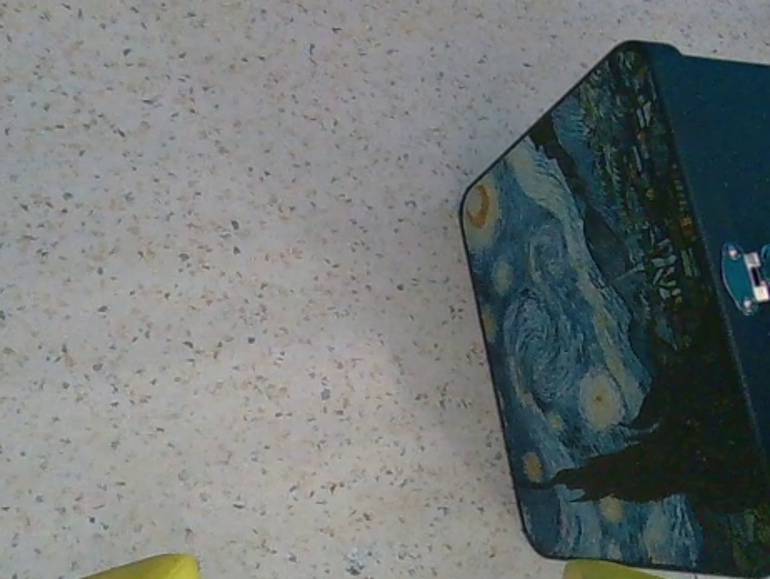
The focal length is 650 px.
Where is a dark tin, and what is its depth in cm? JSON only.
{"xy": [657, 376], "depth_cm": 21.4}
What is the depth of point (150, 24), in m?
0.292
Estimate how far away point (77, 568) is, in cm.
23.5
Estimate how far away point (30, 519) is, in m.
0.234
